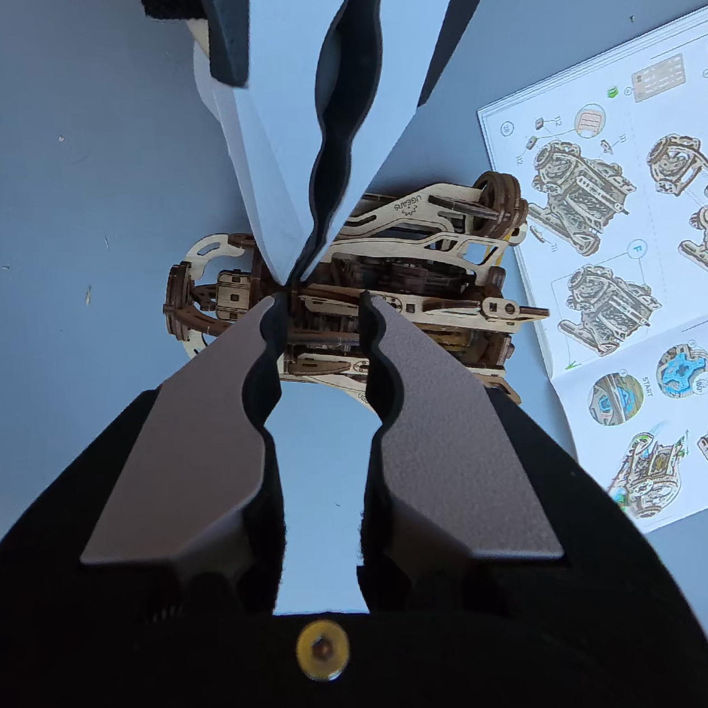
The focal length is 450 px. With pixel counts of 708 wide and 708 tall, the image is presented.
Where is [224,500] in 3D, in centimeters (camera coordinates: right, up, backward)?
(-2.1, -2.3, -7.1)

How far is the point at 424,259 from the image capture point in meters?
0.181

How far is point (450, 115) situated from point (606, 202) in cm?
9.2

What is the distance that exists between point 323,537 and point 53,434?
171mm

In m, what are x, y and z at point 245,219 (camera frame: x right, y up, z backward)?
(-0.053, 0.066, -0.212)

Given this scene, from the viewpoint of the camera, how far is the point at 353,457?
0.896 ft

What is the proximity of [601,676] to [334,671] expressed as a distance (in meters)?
0.029

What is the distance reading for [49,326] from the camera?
0.708 feet

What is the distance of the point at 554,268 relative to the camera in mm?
240

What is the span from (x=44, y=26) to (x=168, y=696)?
0.235 m

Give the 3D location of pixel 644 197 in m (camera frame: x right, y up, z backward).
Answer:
(0.145, 0.080, -0.232)

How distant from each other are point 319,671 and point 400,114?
0.430 feet

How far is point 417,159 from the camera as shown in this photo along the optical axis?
0.700 ft

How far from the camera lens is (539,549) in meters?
0.067

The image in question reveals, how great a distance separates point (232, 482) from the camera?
0.074m

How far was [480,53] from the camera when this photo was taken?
0.201 metres

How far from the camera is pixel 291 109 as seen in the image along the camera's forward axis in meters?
0.106
